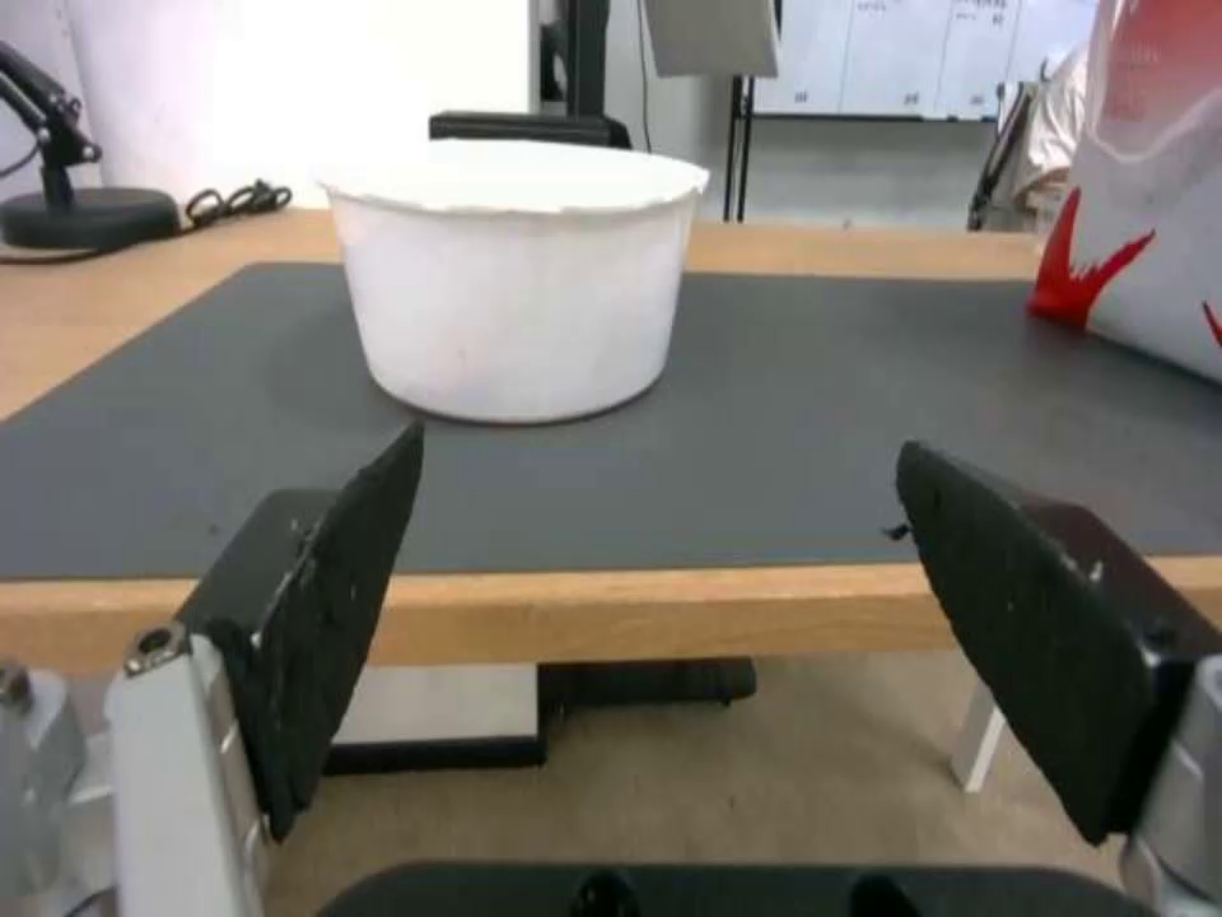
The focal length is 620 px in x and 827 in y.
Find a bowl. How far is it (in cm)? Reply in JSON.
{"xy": [509, 299], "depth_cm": 30.5}
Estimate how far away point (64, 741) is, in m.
0.08
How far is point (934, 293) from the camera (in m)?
0.58
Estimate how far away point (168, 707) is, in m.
0.07
